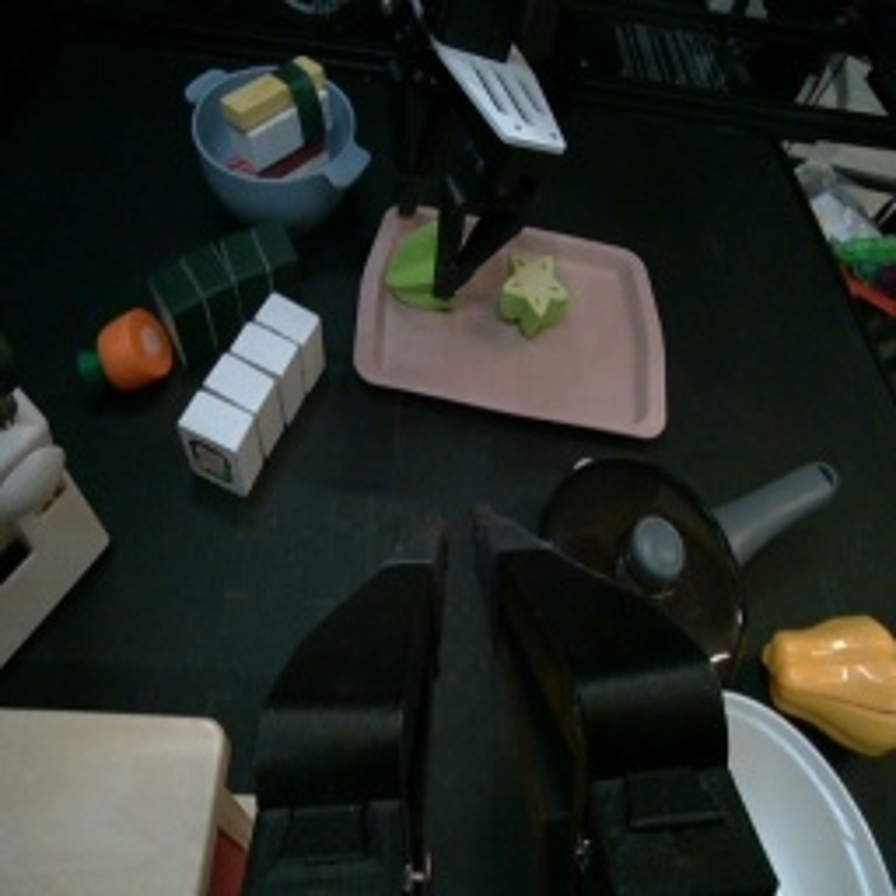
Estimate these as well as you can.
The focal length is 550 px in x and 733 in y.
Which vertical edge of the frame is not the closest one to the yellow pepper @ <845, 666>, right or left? left
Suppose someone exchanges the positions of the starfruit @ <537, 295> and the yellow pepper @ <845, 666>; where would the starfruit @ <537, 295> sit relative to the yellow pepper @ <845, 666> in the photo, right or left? right
